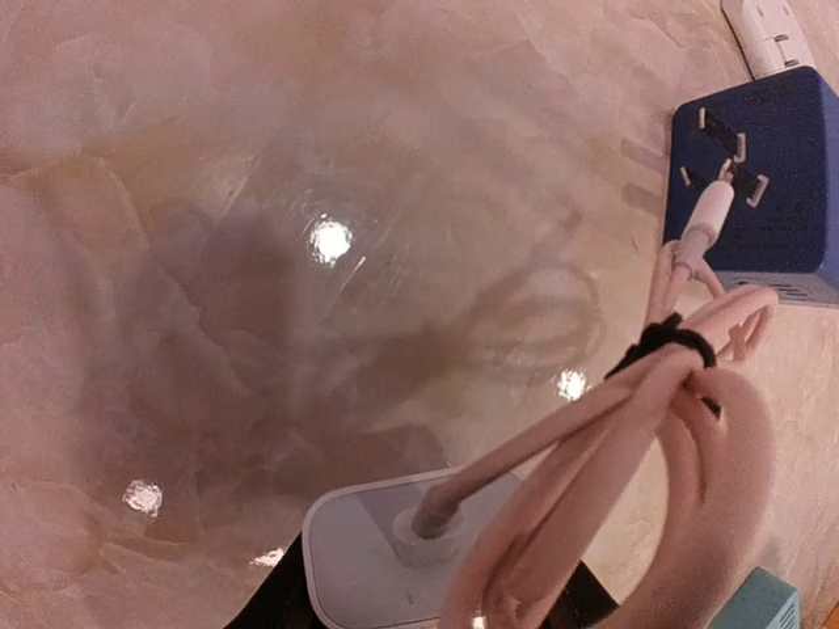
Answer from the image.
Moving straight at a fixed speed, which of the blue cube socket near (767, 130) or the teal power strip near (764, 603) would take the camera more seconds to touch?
The teal power strip.
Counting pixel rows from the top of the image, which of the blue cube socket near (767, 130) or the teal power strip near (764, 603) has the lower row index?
The blue cube socket.
